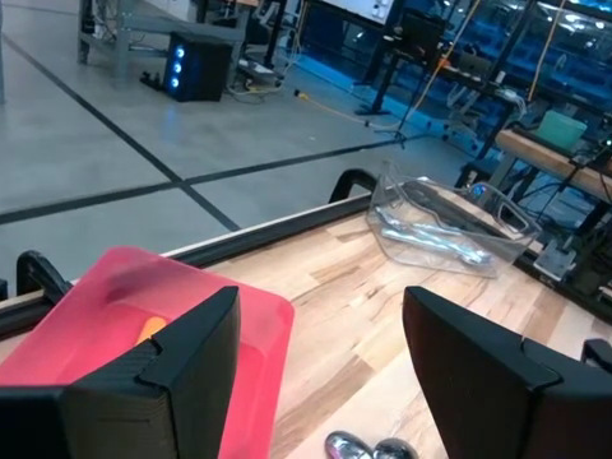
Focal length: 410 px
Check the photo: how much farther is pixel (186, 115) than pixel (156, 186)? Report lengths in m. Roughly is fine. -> 0.9 m farther.
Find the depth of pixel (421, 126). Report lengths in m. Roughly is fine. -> Around 4.8 m.
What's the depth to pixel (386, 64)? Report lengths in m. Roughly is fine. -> 4.7 m.
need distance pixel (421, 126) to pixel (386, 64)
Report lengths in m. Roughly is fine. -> approx 0.8 m
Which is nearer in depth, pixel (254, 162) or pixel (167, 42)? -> Pixel (254, 162) is closer.
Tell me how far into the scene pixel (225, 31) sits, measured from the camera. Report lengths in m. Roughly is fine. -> The depth is 3.3 m.
